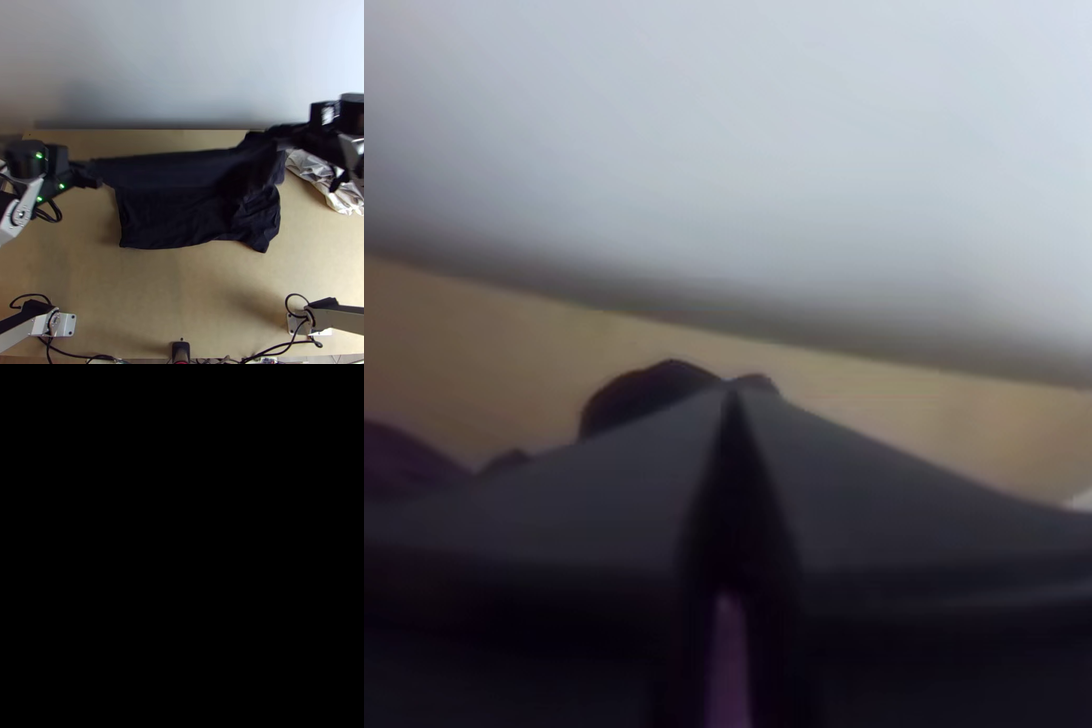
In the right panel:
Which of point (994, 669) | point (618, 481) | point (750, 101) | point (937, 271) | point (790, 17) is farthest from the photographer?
point (937, 271)

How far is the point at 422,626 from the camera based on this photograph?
1.60 inches

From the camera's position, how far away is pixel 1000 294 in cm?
60.5

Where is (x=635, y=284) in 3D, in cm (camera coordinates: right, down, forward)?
(-9.6, -8.1, 74.1)

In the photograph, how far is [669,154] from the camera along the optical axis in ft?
1.947

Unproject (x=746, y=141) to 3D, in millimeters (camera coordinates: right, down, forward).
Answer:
(15, -178, 559)

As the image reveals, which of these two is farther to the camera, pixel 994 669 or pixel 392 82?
pixel 392 82

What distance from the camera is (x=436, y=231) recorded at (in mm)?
787

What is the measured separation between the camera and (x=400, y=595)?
4.0cm

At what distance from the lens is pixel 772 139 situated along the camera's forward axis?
1.802 feet

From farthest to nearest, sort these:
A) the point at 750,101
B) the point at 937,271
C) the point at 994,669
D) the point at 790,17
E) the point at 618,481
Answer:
1. the point at 937,271
2. the point at 750,101
3. the point at 790,17
4. the point at 618,481
5. the point at 994,669

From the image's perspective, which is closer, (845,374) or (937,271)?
(845,374)

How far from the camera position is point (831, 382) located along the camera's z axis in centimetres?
53.8

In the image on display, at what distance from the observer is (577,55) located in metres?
0.539

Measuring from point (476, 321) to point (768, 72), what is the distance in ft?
1.084

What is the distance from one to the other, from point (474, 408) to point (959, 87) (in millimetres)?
443

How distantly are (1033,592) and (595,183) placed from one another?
647 mm

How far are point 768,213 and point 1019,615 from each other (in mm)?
590

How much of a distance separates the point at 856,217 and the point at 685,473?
0.546 m

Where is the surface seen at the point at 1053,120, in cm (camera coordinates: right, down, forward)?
(23.5, -16.7, 45.9)

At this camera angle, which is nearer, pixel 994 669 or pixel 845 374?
pixel 994 669

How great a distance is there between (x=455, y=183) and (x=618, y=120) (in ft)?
0.785

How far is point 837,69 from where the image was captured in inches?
19.05
